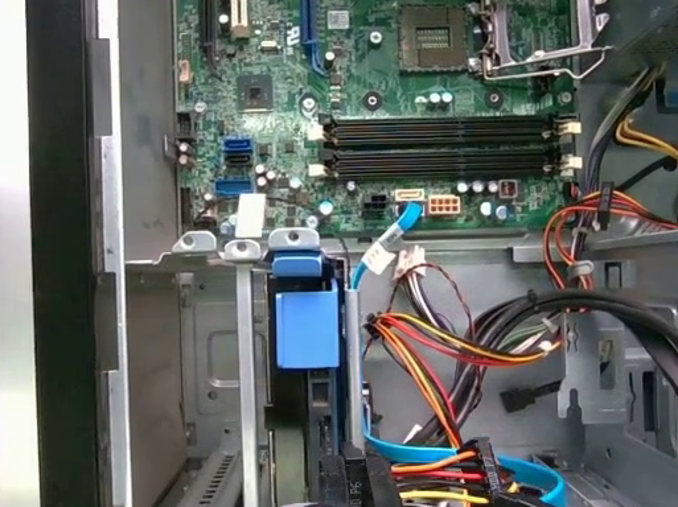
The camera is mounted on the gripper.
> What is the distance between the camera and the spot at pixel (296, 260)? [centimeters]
I'd estimate 17.4 cm.
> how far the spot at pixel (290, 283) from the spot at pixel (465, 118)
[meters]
Best guess: 0.194 m.
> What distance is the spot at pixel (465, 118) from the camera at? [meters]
The depth is 0.323 m.
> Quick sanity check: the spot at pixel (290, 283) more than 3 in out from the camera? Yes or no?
yes
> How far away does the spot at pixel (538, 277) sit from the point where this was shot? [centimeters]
33.7 cm, roughly.
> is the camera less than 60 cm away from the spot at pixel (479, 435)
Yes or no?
yes
